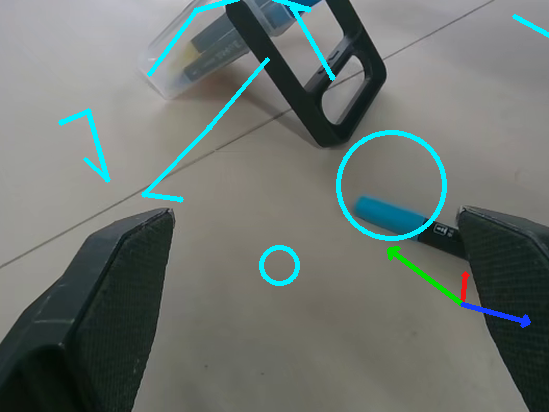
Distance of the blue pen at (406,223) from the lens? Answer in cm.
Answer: Approximately 18.9 centimeters
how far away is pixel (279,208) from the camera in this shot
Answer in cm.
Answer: Approximately 21.0 centimeters
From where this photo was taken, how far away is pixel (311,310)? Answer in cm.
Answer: Approximately 16.9 centimeters
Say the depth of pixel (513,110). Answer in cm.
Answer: Approximately 23.6 centimeters
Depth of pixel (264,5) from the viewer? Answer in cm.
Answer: Approximately 18.9 centimeters
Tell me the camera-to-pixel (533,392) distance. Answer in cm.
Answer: Approximately 7.1 centimeters
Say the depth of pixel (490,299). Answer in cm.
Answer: Approximately 8.7 centimeters
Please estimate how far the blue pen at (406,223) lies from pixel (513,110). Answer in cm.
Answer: Approximately 11.3 centimeters
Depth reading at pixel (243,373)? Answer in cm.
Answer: Approximately 15.3 centimeters
